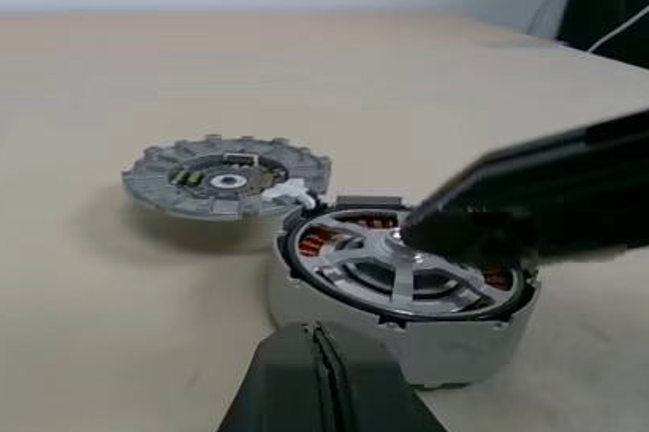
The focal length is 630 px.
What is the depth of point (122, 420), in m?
0.18
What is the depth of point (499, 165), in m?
0.15
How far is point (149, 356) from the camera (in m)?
0.20
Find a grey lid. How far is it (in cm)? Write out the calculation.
Position in the image: (212, 178)
Edges: (122, 177), (328, 177)
Size in the image = 328 - 122 = 206 px
Physical size: about 8.8 cm
Depth = focal length * physical size / size in the image = 630 * 8.8 / 206 = 26.9 cm
